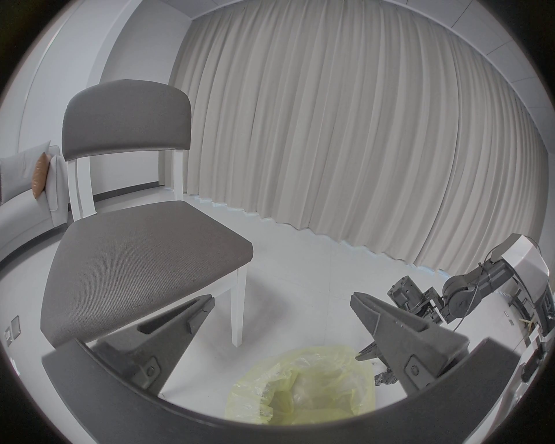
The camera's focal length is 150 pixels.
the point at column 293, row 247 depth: 1148 millimeters.
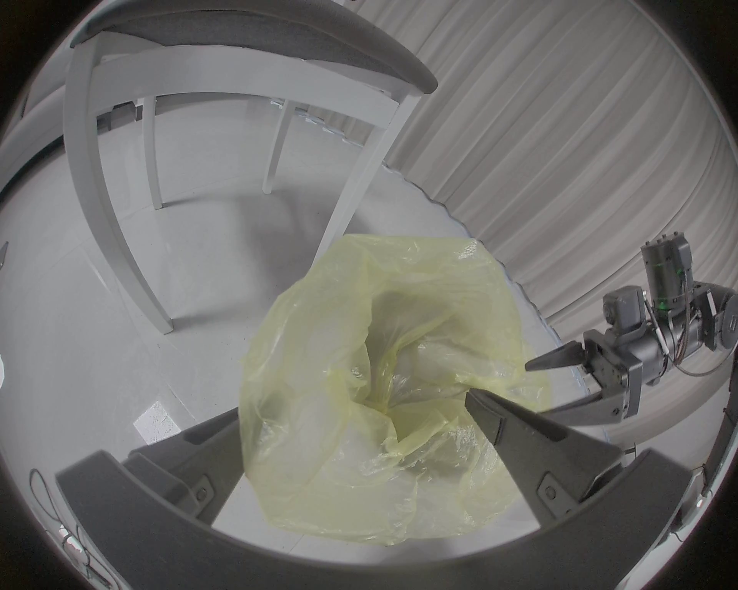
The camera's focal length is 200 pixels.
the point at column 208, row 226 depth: 400 millimeters.
